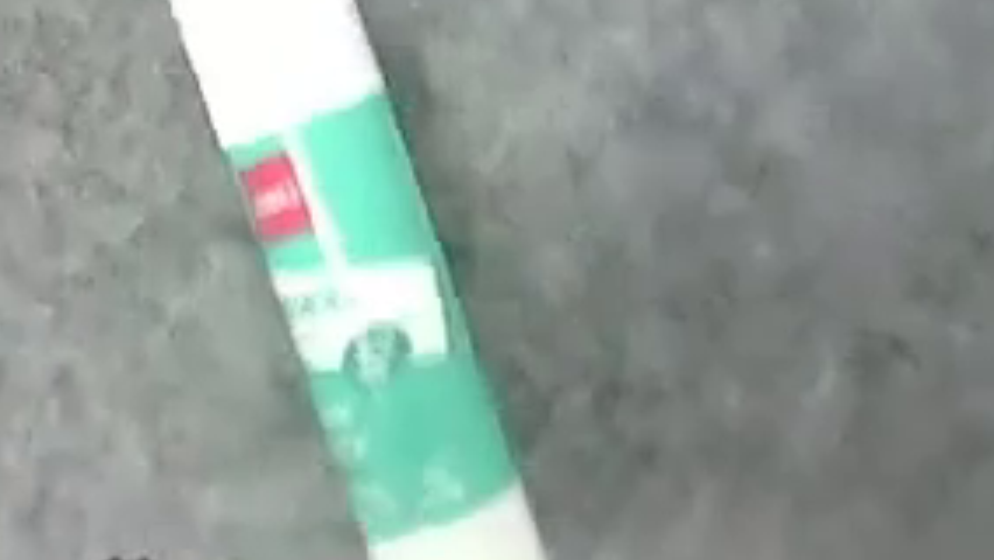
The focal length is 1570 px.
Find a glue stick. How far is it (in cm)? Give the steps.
Location: (351, 274)
Edge pixels: (283, 308), (441, 252)
Size in the image = √((441 - 283)² + (308 - 252)²) = 168 px
True size ≈ 1.9 cm
Depth = focal length × true size / size in the image = 1570 × 1.9 / 168 = 17.8 cm
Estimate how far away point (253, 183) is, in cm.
17.5
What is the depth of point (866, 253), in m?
0.196
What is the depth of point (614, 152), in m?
0.192
